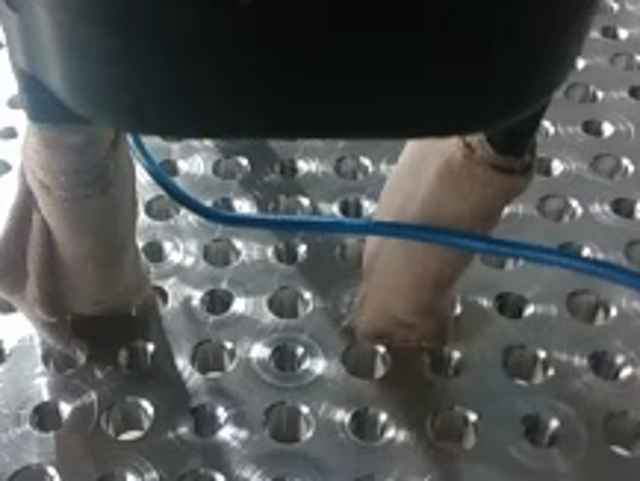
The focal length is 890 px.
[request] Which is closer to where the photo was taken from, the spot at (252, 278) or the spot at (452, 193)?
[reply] The spot at (452, 193) is the nearer one.
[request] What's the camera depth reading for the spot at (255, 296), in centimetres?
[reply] About 17.9 centimeters from the camera.
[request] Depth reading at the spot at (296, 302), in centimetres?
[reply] The spot at (296, 302) sits about 17.8 centimeters away.
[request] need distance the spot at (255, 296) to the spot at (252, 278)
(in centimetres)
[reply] My estimate is 0.5 centimeters.
